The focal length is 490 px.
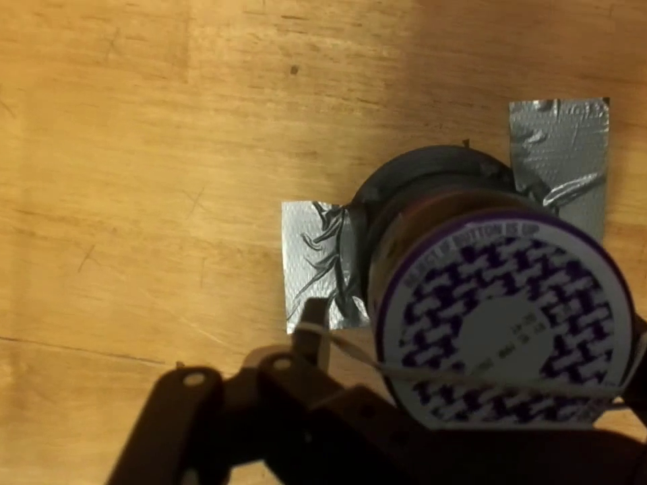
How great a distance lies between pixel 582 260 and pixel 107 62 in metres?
0.238

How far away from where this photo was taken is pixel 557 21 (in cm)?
22.5

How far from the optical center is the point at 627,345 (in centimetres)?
12.6

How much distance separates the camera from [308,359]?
12.5cm

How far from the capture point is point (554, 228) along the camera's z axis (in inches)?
4.67

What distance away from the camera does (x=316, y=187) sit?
25.4cm

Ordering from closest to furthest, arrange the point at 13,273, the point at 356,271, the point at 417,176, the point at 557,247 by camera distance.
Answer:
the point at 557,247
the point at 417,176
the point at 356,271
the point at 13,273

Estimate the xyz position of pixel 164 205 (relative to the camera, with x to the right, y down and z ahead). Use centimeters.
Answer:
(-8.2, -1.9, 26.6)

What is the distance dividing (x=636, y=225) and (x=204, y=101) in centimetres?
22.6

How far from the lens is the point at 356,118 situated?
0.806ft

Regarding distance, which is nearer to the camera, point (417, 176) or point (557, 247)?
point (557, 247)

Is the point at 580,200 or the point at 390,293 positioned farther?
the point at 580,200

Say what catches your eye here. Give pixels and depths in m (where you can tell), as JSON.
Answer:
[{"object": "table", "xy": [103, 168], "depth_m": 0.266}, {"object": "cup", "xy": [507, 330], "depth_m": 0.126}, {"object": "band", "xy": [434, 374]}]

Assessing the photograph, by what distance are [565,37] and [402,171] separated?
0.099 m

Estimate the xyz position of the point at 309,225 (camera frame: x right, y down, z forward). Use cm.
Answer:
(-0.7, -0.8, 25.7)

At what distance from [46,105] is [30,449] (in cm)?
19.2

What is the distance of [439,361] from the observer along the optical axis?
129mm

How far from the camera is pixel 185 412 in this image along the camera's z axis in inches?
3.91
